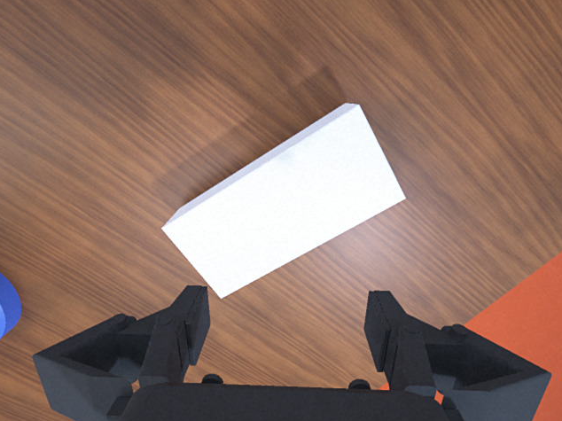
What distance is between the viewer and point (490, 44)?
19.8 centimetres

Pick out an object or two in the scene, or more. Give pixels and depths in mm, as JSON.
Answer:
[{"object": "box", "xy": [286, 201], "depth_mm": 195}]

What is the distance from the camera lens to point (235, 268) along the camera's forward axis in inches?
8.39

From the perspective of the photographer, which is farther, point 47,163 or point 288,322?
point 288,322

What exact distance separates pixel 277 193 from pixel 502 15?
7.29 inches

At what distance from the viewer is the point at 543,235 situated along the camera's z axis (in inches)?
9.78

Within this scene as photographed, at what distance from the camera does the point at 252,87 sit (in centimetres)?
20.7

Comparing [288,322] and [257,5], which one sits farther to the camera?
[288,322]

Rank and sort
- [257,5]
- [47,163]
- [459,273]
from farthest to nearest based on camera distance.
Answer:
[459,273] > [47,163] > [257,5]

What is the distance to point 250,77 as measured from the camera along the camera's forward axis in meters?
0.205

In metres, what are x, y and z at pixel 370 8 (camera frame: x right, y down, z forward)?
(0.057, -0.129, 0.190)

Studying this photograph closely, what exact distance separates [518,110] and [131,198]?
296 mm

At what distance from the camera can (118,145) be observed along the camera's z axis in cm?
22.1

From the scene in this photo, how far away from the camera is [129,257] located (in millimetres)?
255

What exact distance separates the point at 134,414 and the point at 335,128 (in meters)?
0.162

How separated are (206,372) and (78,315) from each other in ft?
0.441

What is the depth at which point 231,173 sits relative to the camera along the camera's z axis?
0.229 metres

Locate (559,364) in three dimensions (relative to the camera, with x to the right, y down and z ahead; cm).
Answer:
(120.4, 66.6, 128.1)
